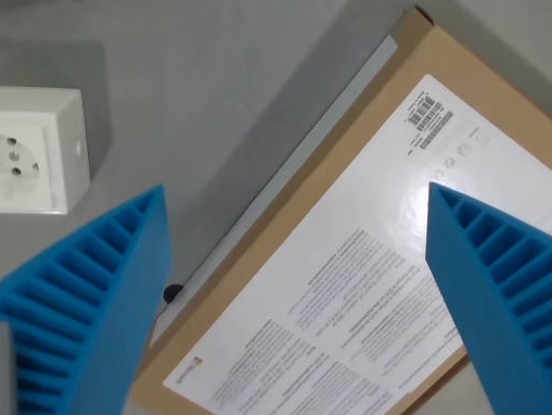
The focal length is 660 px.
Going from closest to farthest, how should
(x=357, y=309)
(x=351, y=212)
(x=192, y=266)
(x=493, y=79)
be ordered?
(x=493, y=79) < (x=351, y=212) < (x=357, y=309) < (x=192, y=266)

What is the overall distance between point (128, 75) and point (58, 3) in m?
0.05

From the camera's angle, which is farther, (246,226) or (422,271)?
(246,226)

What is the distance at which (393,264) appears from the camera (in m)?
0.37

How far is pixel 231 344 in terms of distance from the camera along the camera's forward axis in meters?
0.40

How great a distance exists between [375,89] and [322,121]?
58mm

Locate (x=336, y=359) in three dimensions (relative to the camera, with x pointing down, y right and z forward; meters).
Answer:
(0.093, 0.037, 0.403)

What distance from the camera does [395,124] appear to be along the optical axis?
1.104ft

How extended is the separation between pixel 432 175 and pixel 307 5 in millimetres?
119

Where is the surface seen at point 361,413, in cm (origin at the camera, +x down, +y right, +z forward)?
(13.2, 5.5, 42.2)

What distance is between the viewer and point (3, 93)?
381 millimetres

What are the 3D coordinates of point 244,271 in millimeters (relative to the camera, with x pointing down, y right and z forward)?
(36, -18, 377)

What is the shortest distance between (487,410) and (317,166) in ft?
0.85

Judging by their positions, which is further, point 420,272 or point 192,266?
point 192,266

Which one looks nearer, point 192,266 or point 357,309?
point 357,309

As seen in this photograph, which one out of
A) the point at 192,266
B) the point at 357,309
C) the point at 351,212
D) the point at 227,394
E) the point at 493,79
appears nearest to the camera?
the point at 493,79

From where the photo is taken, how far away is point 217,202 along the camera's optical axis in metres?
0.42

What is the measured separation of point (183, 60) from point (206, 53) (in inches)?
0.55

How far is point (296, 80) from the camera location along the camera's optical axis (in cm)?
39.0

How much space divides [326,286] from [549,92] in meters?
0.18

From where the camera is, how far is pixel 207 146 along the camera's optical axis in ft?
1.34

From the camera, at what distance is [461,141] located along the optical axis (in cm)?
34.0

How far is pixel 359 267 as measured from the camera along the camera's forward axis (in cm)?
37.4
